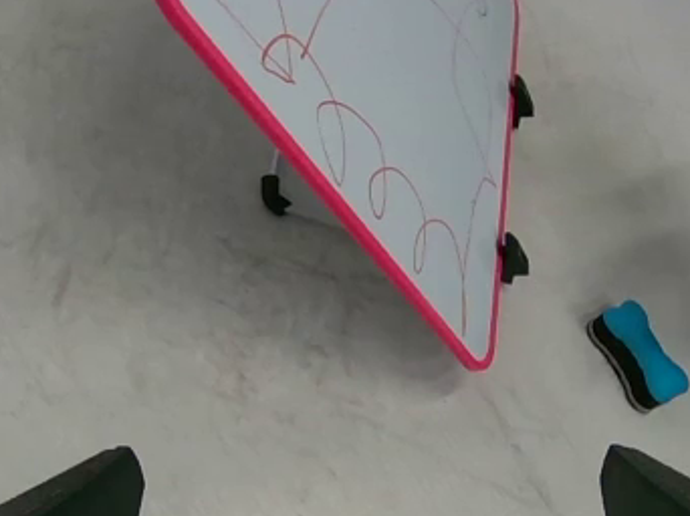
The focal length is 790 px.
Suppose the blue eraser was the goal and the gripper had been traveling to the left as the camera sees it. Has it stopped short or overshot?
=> overshot
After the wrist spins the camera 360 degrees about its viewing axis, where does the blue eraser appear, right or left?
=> right
